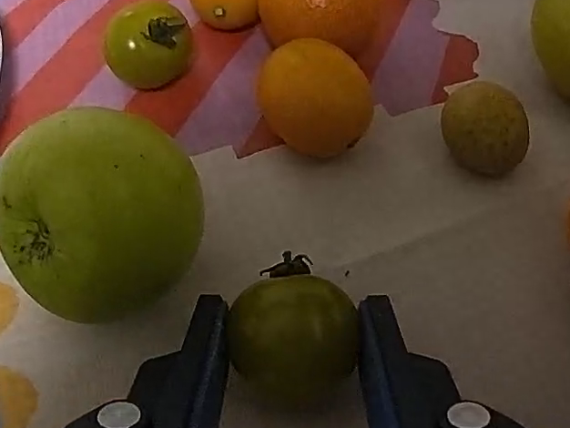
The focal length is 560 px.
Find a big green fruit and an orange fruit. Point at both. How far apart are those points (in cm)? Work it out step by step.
Big green fruit: at (94, 194), depth ~ 10.7 cm
Orange fruit: at (316, 104), depth ~ 15.4 cm
Gap in the image plane ~ 5.2 cm
Depth gap = 15.4 - 10.7 = 4.7 cm
Straight-line distance = sqrt(gap in the image plane**2 + depth gap**2) = sqrt(5.2**2 + 4.7**2) = 7.0 cm
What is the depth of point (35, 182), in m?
0.107
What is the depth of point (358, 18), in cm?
17.7
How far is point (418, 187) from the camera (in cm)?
16.3
